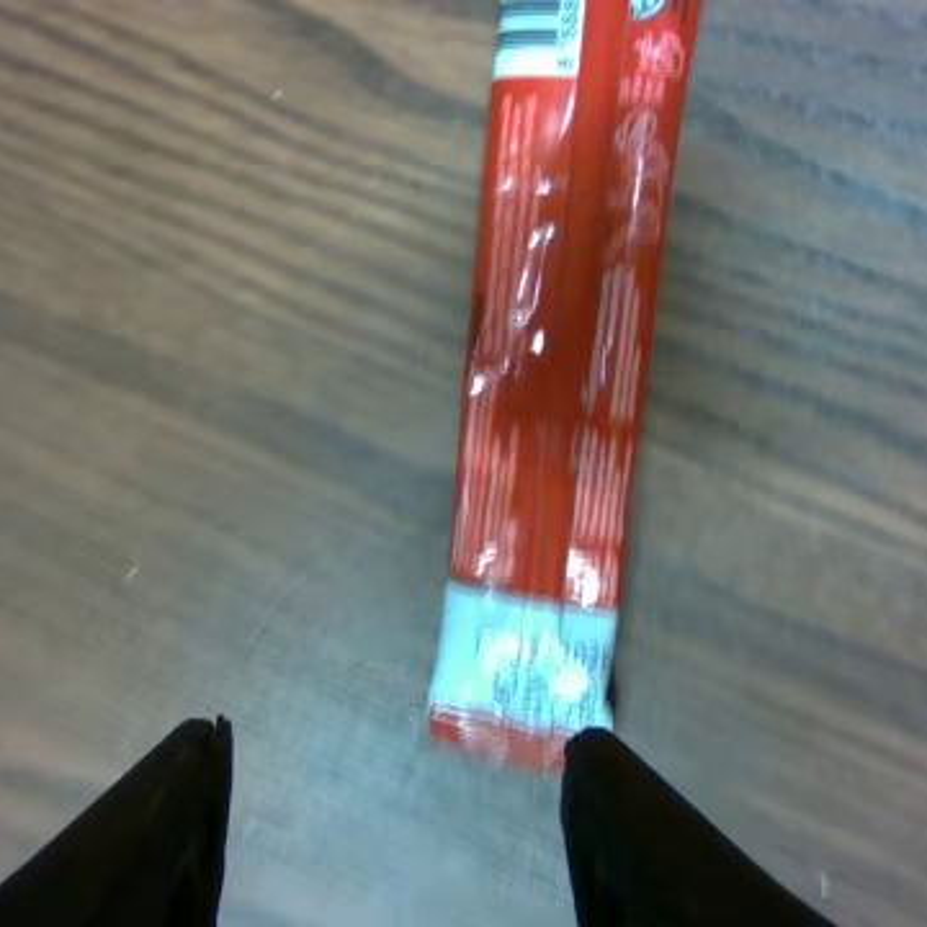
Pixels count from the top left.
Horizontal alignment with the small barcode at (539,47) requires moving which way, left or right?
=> right
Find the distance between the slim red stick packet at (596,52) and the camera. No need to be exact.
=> 13 centimetres
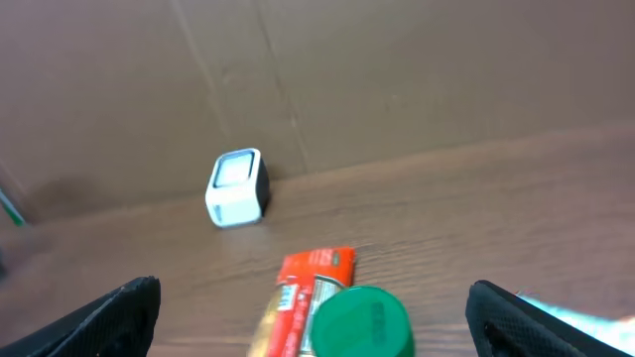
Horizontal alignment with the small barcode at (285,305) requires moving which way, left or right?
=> left
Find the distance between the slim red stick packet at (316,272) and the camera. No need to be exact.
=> 32 centimetres
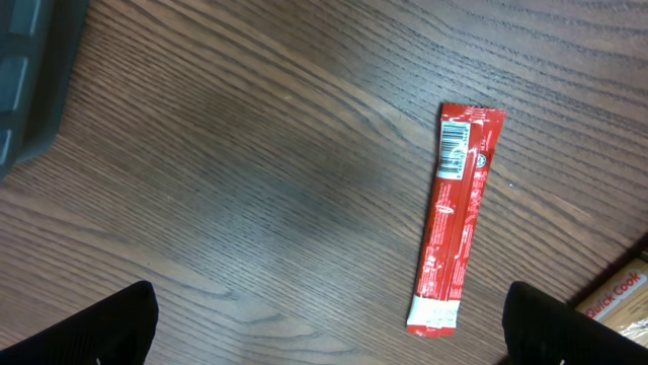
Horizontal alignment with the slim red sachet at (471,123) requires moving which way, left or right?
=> right
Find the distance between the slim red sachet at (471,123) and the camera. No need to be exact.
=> 19 centimetres
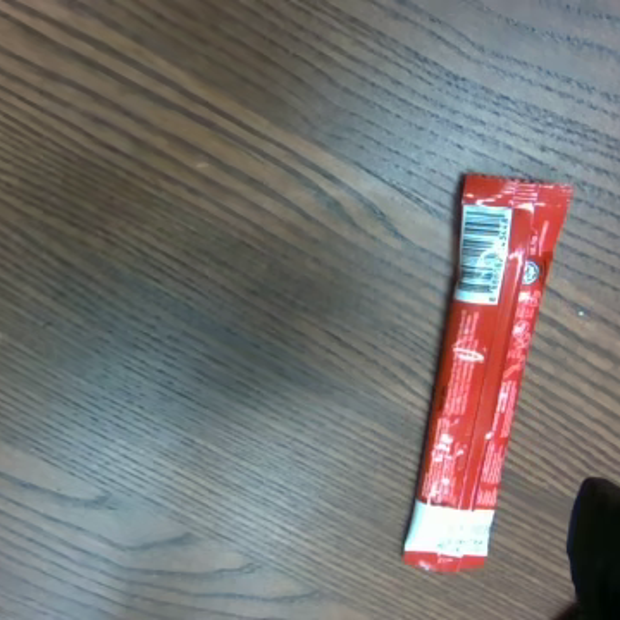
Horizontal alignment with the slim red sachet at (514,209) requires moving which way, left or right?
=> right
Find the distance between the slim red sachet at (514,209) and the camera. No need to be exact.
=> 19 centimetres
